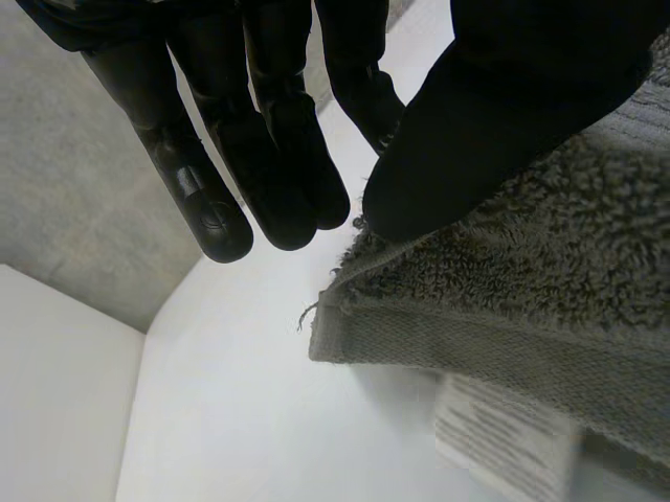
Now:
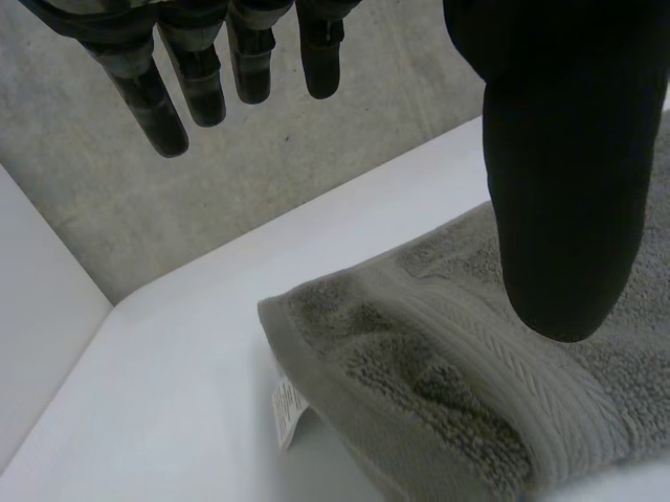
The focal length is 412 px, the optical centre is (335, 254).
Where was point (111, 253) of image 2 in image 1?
[117, 283]
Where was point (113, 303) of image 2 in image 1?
[144, 331]
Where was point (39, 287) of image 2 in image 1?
[56, 349]
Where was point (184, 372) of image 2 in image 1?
[240, 391]
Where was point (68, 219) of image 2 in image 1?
[55, 266]
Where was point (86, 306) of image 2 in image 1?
[116, 347]
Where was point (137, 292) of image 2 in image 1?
[161, 310]
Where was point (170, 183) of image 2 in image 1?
[140, 185]
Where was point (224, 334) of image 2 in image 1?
[266, 329]
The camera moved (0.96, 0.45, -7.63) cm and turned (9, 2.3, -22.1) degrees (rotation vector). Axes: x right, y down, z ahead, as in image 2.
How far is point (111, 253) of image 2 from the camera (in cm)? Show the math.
In image 1: (117, 283)
Lens distortion: small
With the camera's turn undone = (117, 283) rotated by (-9, -2.3, 22.1) degrees = (87, 258)
Shift in x = 87 − 111 = -24 px
Pixels from centre = 87 − 335 = -248 px
Depth = (focal length × move right − pixels from centre × move ahead) ÷ shift = (412 × 0.96 − (-248) × (-7.63)) ÷ (-24) = (395.52 − 1892.24) ÷ (-24) = -1496.72 ÷ (-24) = 62.4 cm
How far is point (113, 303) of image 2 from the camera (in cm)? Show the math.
In image 1: (144, 331)
Lens distortion: small
With the camera's turn undone = (144, 331) rotated by (-9, -2.3, 22.1) degrees = (90, 315)
Shift in x = 90 − 113 = -23 px
Pixels from centre = 90 − 335 = -245 px
Depth = (focal length × move right − pixels from centre × move ahead) ÷ shift = (412 × 0.96 − (-245) × (-7.63)) ÷ (-23) = (395.52 − 1869.35) ÷ (-23) = -1473.83 ÷ (-23) = 64.1 cm
